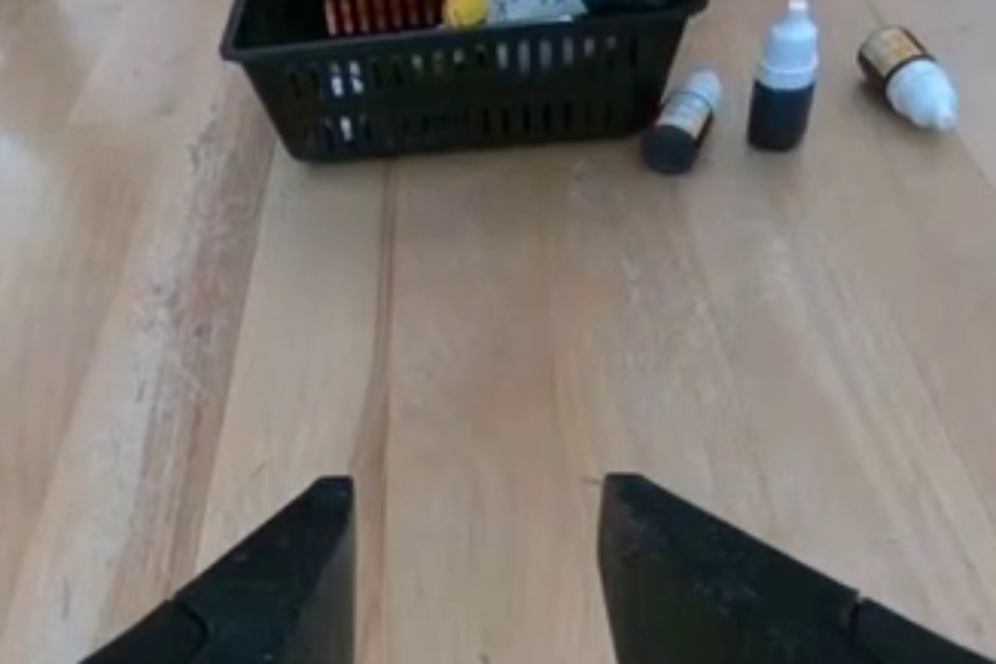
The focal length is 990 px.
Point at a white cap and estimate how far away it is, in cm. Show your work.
Location: (790, 56)
Endpoints: (788, 1), (788, 86)
Apparent span = 86 - 1 = 85 px
True span ≈ 2.6 cm
Distance from the camera = focal length × true span / apparent span = 990 × 2.6 / 85 = 30.3 cm
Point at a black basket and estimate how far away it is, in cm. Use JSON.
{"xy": [379, 83], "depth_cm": 33.4}
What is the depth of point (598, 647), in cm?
21.9
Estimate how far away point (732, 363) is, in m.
0.273
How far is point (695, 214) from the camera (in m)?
0.320
